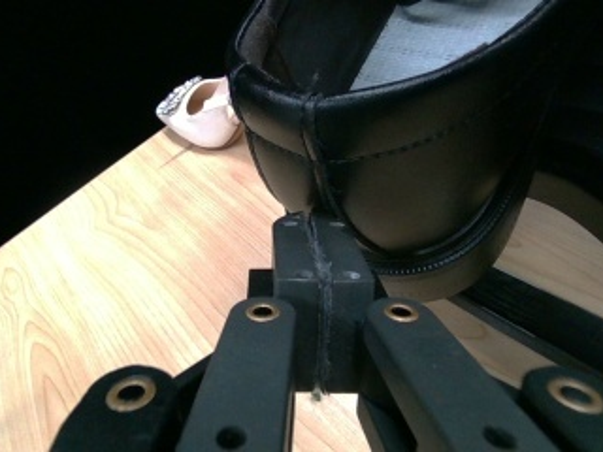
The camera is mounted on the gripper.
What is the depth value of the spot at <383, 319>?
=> about 0.073 m
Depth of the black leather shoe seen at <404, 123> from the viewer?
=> about 0.102 m
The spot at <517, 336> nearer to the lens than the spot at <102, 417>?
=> nope
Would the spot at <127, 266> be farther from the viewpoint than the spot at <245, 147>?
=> nope
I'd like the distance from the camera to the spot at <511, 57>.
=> about 0.097 m
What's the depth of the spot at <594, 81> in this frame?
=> about 0.158 m
